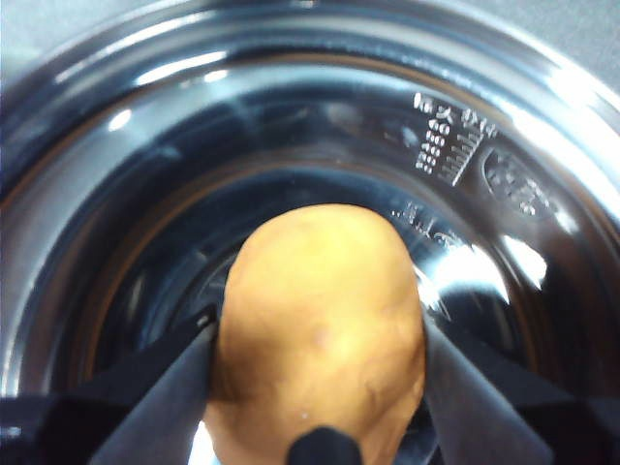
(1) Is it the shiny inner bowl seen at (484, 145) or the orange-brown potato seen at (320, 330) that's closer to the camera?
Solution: Closer: the orange-brown potato
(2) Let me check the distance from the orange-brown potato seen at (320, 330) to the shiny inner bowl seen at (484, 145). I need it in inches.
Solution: ~3 inches
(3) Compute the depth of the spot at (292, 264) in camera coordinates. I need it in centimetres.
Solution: Maybe 10 centimetres.
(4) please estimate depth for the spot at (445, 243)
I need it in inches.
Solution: Roughly 7 inches.
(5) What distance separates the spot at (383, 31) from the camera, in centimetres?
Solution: Approximately 12 centimetres.
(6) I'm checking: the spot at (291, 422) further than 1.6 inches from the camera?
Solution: yep
